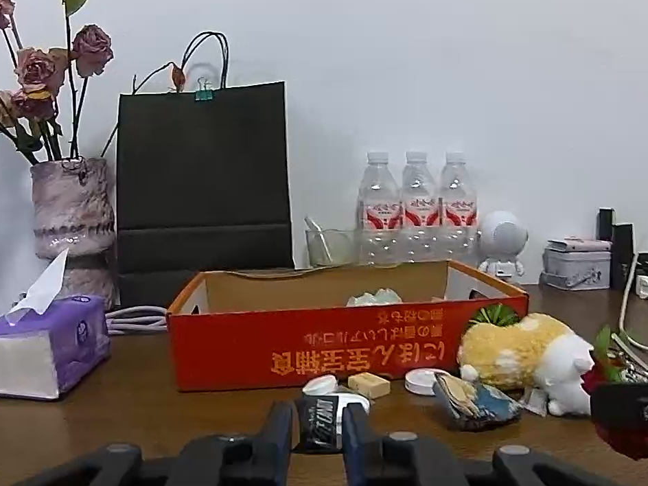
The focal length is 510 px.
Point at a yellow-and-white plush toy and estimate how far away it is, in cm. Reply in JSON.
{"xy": [527, 357], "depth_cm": 39.4}
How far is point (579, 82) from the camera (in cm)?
80.5
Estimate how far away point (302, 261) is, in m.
0.82
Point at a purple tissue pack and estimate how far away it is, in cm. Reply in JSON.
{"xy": [47, 350], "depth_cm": 40.6}
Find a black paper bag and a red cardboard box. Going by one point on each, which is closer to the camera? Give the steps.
Black paper bag: at (204, 185), depth: about 70.4 cm
Red cardboard box: at (321, 353), depth: about 44.3 cm
Depths: 44.3 < 70.4
Closer: red cardboard box
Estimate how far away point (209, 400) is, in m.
0.43
